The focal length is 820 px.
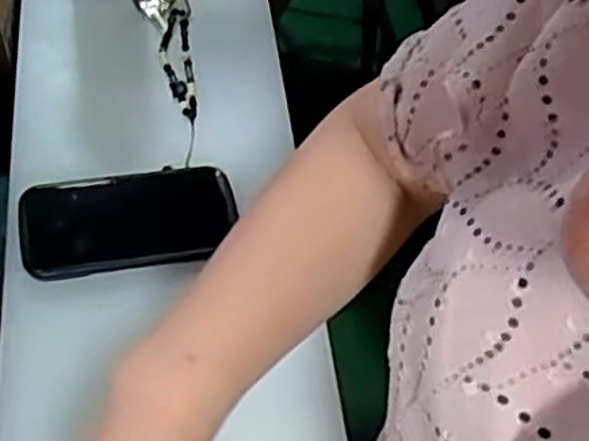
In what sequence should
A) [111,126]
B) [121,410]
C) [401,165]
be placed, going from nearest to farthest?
[121,410]
[401,165]
[111,126]

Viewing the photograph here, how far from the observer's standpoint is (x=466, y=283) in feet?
0.975

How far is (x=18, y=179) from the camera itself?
2.064 feet

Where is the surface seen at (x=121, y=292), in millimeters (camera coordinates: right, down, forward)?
(-130, 54, 607)

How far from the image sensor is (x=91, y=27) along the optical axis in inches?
28.99

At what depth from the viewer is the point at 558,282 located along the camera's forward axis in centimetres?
27.5

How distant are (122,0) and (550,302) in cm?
60.5

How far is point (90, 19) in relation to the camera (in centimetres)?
74.1

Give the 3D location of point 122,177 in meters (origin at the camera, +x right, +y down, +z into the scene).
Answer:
(-0.140, -0.035, 0.654)

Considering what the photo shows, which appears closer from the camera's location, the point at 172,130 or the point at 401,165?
the point at 401,165

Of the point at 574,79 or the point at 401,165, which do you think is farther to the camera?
the point at 401,165

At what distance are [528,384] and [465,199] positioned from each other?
2.79 inches

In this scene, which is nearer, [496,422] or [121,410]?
[496,422]

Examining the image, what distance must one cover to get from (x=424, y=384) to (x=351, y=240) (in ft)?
0.393

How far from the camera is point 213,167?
682mm

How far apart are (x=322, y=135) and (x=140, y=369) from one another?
6.51 inches

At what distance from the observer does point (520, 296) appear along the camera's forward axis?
0.283 m

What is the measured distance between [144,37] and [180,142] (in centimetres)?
13.1

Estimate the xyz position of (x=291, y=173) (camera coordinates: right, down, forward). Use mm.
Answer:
(-2, -25, 428)

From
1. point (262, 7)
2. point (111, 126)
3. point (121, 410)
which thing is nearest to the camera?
point (121, 410)

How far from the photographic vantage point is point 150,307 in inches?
23.94

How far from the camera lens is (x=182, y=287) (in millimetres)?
618

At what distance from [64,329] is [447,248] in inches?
14.32
